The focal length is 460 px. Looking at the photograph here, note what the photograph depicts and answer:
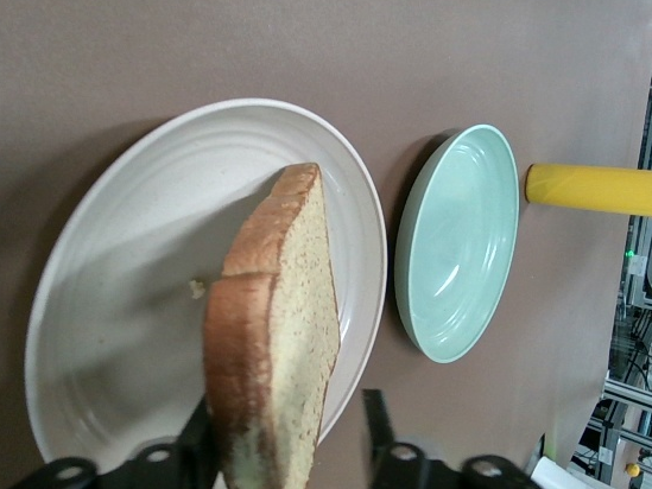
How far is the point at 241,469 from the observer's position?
0.132m

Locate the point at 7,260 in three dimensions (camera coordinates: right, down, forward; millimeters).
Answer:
(-112, 6, 160)

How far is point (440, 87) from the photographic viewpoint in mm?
358

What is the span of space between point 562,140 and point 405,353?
0.420m

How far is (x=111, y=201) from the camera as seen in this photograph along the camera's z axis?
6.72 inches

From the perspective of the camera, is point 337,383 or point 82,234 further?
point 337,383

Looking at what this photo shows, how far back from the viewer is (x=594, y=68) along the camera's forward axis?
2.266 feet

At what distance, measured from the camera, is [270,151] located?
0.231 metres

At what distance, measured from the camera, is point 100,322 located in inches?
6.98

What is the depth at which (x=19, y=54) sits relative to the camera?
5.98 inches

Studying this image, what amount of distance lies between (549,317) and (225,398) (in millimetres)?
739

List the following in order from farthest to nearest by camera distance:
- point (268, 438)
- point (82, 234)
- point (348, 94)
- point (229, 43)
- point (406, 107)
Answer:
point (406, 107)
point (348, 94)
point (229, 43)
point (82, 234)
point (268, 438)

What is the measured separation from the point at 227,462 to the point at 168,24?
168 mm

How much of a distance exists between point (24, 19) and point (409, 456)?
0.180 meters

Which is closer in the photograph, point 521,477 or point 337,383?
point 521,477

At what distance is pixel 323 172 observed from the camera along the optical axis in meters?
0.259

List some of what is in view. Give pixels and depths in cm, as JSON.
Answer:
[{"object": "slice", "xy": [279, 328], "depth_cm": 13.5}, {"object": "plate", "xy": [116, 256], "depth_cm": 17.8}]

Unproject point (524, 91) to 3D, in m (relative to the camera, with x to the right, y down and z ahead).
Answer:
(0.213, -0.164, 0.492)
